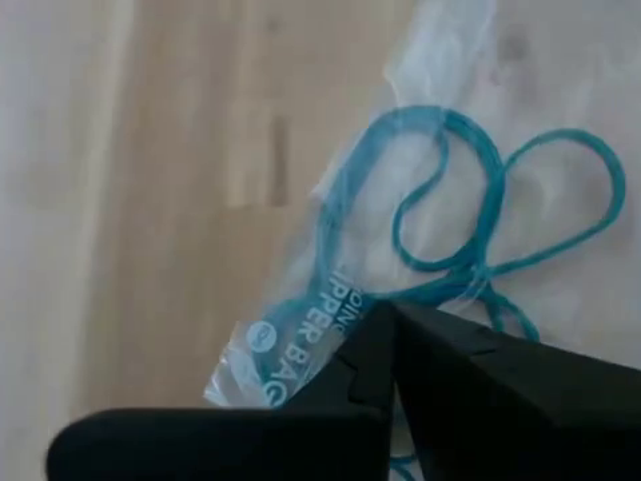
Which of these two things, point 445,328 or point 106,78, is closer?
point 445,328

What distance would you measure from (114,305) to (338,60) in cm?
8.9

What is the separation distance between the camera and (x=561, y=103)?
0.108 m

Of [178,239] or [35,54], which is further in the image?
[35,54]

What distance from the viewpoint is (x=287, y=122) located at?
0.119 meters

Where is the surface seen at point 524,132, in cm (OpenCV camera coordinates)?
(5.3, -2.8, 10.8)

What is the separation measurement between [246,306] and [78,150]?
70mm

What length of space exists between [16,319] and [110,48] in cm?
8.3

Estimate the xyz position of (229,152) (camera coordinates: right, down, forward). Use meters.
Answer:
(-0.025, -0.024, 0.120)

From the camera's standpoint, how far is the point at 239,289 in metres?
0.111

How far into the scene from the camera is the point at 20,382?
0.116m

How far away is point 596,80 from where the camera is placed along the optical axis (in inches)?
4.22

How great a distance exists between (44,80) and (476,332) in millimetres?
143

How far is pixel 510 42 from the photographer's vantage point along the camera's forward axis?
114 mm

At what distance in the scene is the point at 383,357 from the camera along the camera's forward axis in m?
0.072

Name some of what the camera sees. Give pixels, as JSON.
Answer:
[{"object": "clear bag", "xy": [319, 321]}]

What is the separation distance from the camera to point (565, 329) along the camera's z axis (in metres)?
0.098

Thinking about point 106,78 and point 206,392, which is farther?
point 106,78
